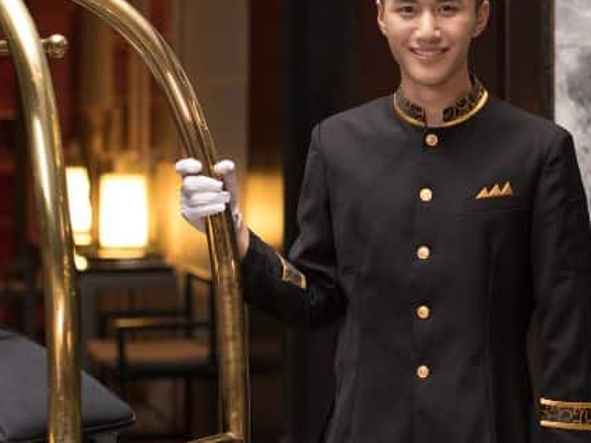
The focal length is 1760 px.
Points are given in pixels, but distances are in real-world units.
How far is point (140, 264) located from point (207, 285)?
0.38 m

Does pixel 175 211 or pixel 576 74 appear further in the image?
pixel 175 211

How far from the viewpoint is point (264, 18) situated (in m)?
6.45

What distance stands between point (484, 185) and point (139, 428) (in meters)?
5.49

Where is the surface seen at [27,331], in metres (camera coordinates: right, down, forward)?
(-1.23, 0.51, 8.18)

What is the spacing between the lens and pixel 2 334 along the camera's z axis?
2457 millimetres

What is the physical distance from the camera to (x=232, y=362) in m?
2.38

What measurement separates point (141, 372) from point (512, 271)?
450 centimetres

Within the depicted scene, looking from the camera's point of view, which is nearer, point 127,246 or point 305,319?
point 305,319

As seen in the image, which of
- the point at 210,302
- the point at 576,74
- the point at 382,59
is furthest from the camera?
the point at 210,302

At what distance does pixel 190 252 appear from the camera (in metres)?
7.82

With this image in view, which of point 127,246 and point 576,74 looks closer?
point 576,74

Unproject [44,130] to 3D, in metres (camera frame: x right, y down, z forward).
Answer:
(-0.28, -0.10, 2.00)

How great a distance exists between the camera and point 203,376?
23.4ft

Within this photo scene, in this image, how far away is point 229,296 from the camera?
2.38 m

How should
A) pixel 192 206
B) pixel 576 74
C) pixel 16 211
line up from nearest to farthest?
pixel 192 206 < pixel 576 74 < pixel 16 211

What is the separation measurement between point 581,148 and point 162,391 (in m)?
4.59

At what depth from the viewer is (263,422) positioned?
646 centimetres

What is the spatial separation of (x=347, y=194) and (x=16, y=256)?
6412 mm

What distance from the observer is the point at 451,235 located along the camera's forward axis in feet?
8.17

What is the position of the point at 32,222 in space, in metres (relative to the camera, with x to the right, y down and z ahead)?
(-1.33, 0.01, 9.09)

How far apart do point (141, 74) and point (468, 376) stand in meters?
6.16

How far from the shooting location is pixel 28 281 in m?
8.30
